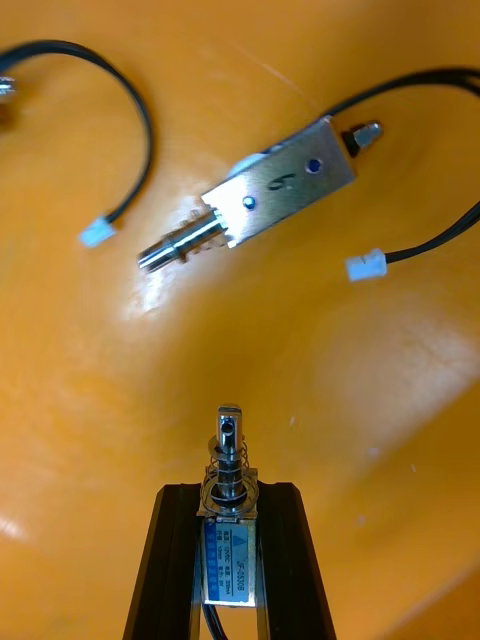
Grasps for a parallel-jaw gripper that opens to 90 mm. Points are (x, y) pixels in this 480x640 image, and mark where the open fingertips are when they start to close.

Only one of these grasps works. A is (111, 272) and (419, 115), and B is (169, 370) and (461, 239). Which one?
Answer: A

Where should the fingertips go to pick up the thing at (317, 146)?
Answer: [[207, 124], [288, 264]]

